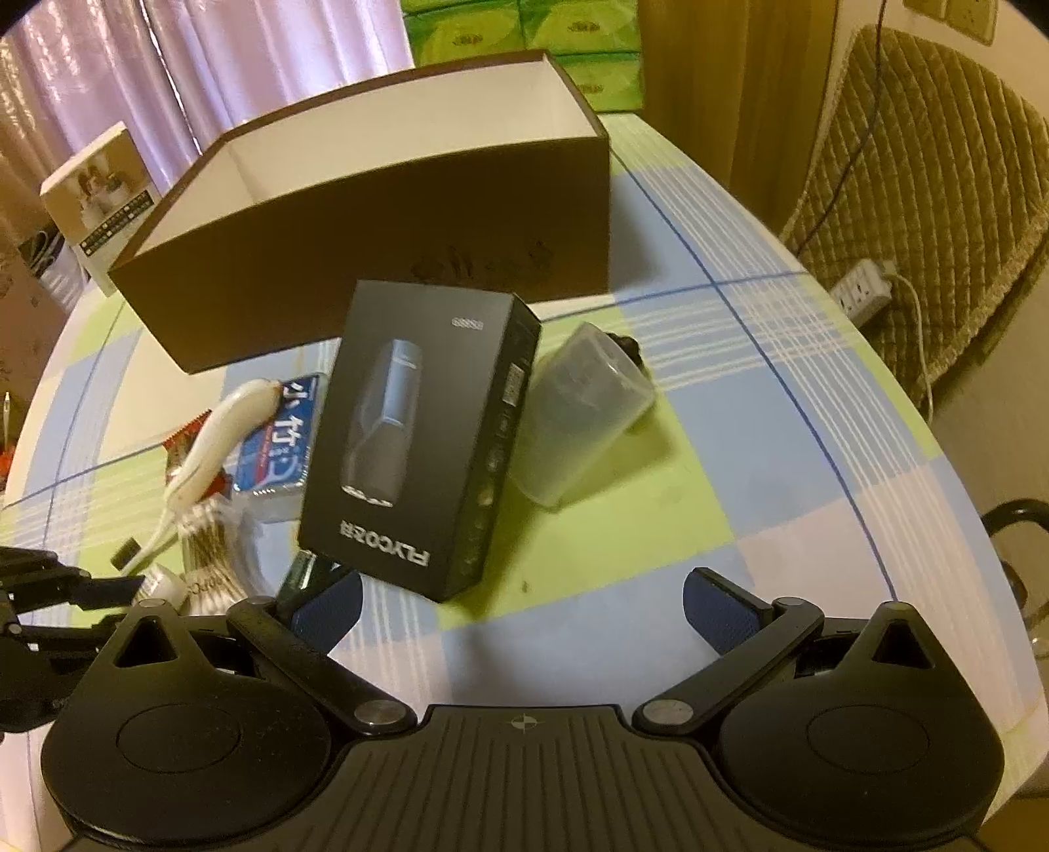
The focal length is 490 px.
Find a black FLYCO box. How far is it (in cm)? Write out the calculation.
Position in the image: (419, 432)
Endpoints: (379, 581), (452, 287)
Apparent span = sqrt((452 - 379)^2 + (581 - 287)^2) = 303 px
Actual span: about 12.6 cm
Depth = focal length * actual span / apparent span = 490 * 12.6 / 303 = 20.4 cm
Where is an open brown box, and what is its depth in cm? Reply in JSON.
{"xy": [368, 261], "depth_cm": 27.4}
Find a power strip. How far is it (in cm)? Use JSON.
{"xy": [861, 288], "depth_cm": 57.5}
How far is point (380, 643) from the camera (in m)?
0.216
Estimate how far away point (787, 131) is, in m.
0.655
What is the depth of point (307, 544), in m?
0.205
